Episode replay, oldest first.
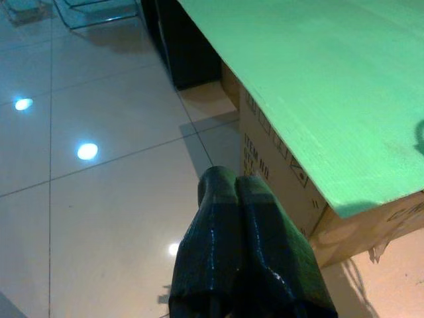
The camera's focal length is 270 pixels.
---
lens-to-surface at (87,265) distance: 75.2 cm
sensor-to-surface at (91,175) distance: 92.8 cm
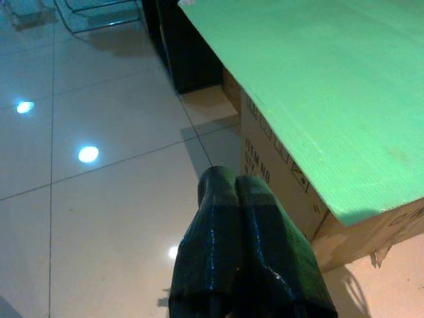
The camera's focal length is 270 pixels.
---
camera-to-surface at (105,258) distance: 76.5 cm
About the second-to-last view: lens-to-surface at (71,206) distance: 85.8 cm
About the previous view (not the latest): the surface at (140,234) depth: 79.7 cm
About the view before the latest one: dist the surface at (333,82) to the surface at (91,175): 85.2 cm
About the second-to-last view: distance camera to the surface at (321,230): 45.0 cm
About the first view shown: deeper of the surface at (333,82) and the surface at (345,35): The surface at (345,35)
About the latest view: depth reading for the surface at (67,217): 84.4 cm
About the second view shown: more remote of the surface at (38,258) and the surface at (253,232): The surface at (38,258)
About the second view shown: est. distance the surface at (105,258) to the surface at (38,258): 19.9 cm
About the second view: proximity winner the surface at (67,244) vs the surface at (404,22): The surface at (404,22)
